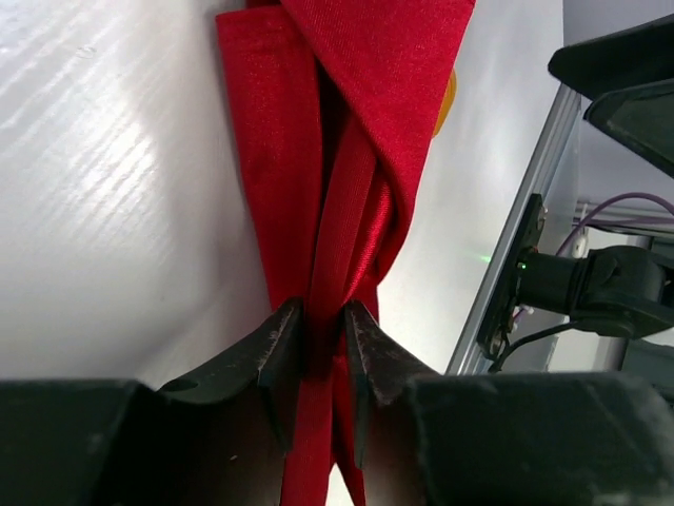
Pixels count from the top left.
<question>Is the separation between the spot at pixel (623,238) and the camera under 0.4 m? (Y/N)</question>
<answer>N.</answer>
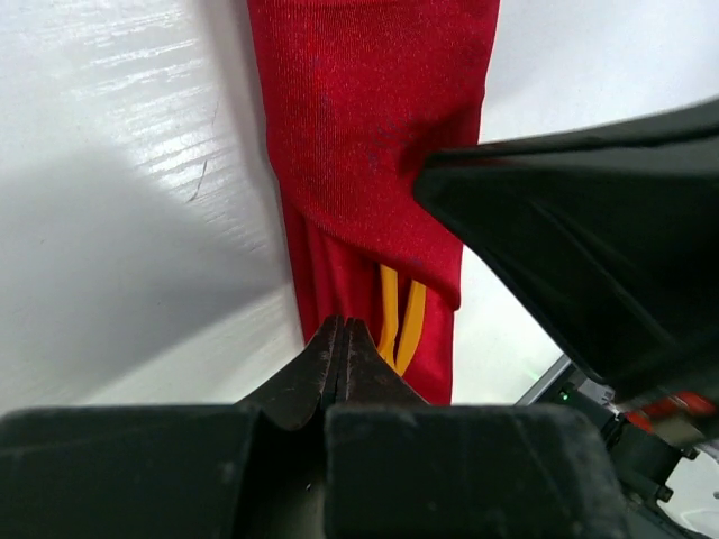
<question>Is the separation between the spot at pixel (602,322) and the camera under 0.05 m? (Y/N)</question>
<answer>N.</answer>
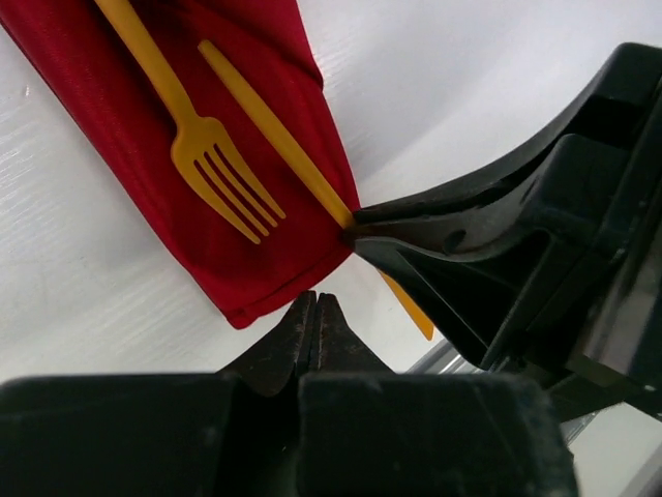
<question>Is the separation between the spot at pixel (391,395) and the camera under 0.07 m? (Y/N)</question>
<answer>Y.</answer>
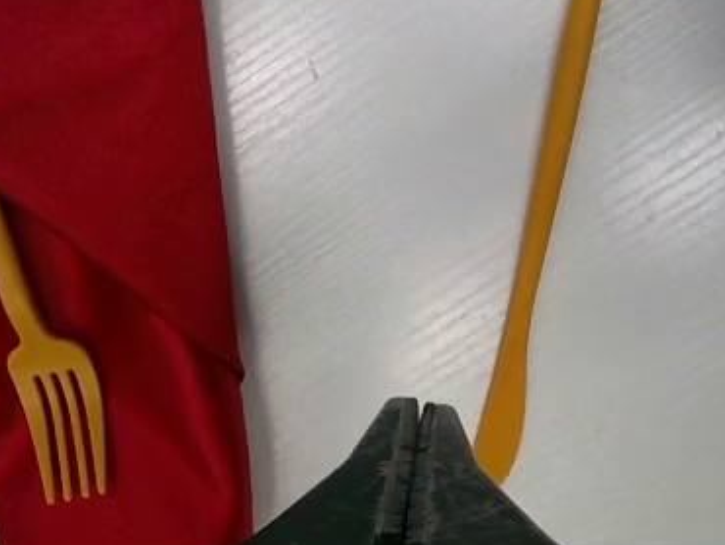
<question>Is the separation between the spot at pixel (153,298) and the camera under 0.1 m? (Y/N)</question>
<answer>N.</answer>
